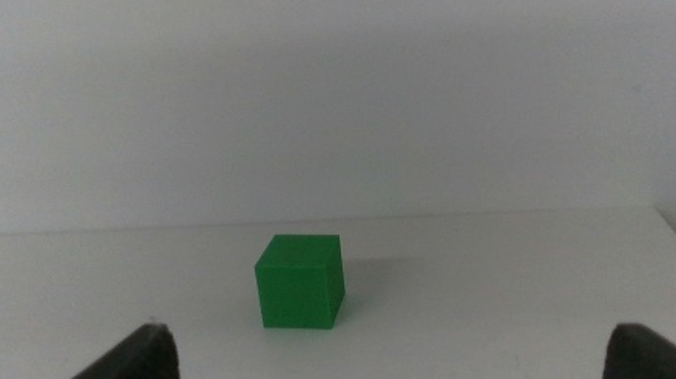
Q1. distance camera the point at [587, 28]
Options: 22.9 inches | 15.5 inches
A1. 22.9 inches

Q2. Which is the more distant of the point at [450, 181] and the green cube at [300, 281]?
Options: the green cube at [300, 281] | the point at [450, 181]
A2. the point at [450, 181]

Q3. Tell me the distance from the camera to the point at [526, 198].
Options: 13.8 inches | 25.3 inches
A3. 25.3 inches

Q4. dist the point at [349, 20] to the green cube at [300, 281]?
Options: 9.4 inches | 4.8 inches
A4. 9.4 inches

